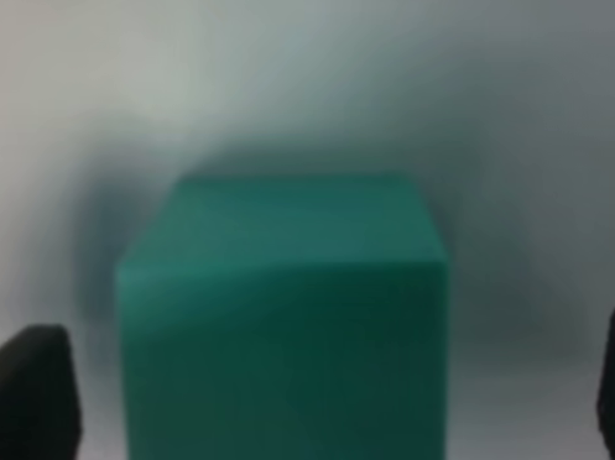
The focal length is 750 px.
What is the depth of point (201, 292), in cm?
9.9
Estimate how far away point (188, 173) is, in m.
0.14
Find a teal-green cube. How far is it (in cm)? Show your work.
Location: (286, 313)
Edges: (119, 317), (447, 317)
Apparent span = 447 − 119 = 328 px
Physical span ≈ 4.3 cm
Distance = focal length × physical span / apparent span = 750 × 4.3 / 328 = 9.8 cm
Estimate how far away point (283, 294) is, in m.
0.10
